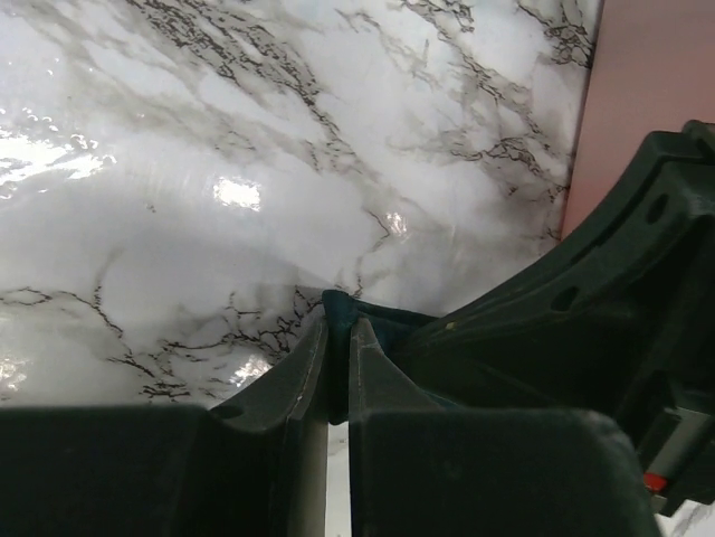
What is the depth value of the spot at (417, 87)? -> The depth of the spot at (417, 87) is 18.6 centimeters.
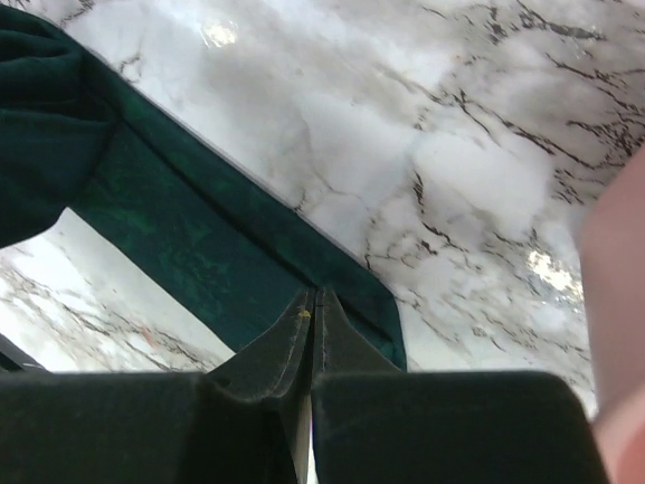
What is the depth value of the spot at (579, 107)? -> The depth of the spot at (579, 107) is 11.6 centimeters.
